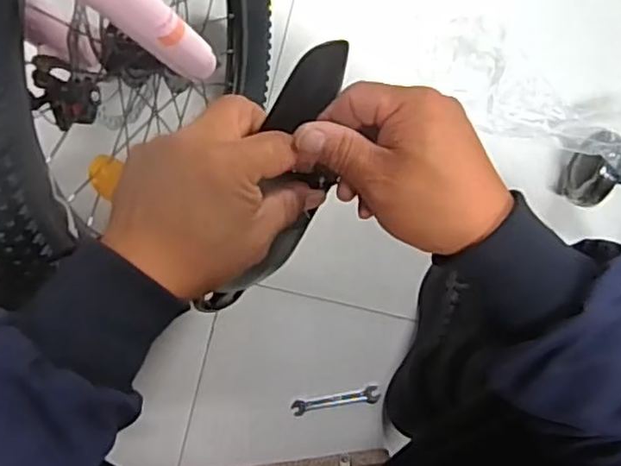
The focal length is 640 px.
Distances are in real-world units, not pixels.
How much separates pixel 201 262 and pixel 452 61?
2.237 feet

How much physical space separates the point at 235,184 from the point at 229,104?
2.36 inches

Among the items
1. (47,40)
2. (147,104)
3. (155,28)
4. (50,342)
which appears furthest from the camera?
(147,104)

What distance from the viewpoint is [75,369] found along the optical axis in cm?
31.8

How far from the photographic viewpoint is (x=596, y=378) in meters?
0.331

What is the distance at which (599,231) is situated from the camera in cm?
92.8

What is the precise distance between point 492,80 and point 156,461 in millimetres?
693

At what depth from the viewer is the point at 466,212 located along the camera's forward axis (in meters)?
0.341

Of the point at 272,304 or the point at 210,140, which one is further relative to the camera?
the point at 272,304

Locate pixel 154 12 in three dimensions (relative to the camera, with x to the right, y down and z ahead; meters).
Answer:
(-0.114, -0.162, 0.482)

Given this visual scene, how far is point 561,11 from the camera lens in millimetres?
929

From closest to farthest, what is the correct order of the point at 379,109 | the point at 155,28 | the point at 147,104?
the point at 379,109
the point at 155,28
the point at 147,104

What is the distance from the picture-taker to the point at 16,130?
0.443m

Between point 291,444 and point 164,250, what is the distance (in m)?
0.580

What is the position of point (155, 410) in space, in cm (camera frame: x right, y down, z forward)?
(-19.9, 22.9, 84.5)

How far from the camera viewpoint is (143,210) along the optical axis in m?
0.352

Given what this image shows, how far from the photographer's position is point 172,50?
521 millimetres

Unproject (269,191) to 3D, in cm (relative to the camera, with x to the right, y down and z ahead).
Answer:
(-2.4, -2.5, 38.0)

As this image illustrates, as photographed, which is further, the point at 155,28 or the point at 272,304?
the point at 272,304

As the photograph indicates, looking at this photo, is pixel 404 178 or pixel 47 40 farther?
pixel 47 40

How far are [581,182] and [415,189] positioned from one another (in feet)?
2.003

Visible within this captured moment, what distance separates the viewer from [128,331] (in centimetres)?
35.1

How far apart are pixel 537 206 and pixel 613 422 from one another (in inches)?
25.78
